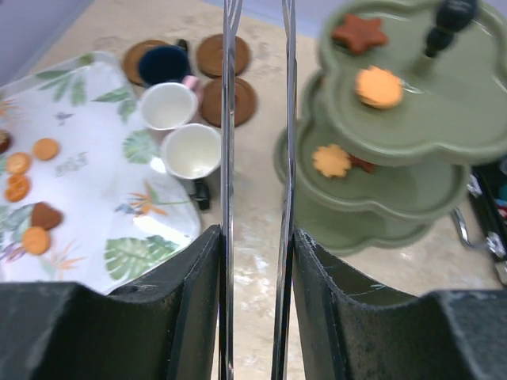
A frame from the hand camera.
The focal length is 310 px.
<question>Not the pixel distance, the real one: how far is the leaf-patterned tray at (131, 217) from the orange round biscuit at (36, 241)? Use mm.</question>
<answer>143mm</answer>
<question>Quick check: width of the brown heart biscuit at (46, 218)? Use mm.</question>
<answer>47mm</answer>
<question>Grasp planning: width of the orange round biscuit at (36, 241)? Use mm.</question>
<answer>43mm</answer>
